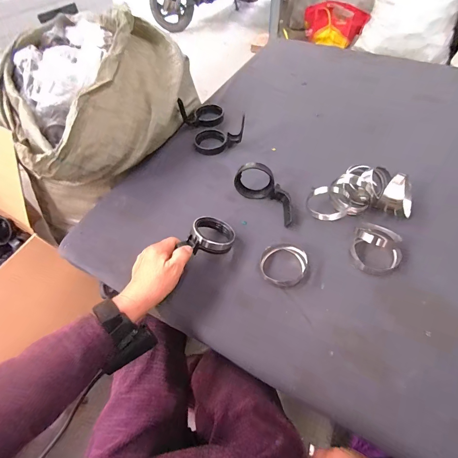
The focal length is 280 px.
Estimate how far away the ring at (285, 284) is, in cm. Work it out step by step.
Opposite edges: (259, 266), (308, 266)
Physical size ≈ 7.7 cm
Size in pixels = 308 - 259 = 49 px
Depth = focal length × physical size / size in pixels = 280 × 7.7 / 49 = 44.0 cm
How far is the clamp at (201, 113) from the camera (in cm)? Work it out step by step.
Opposite edges: (178, 108), (223, 116)
Physical size ≈ 10.8 cm
Size in pixels = √((223 - 178)² + (116 - 108)²) = 46 px
Depth = focal length × physical size / size in pixels = 280 × 10.8 / 46 = 65.7 cm
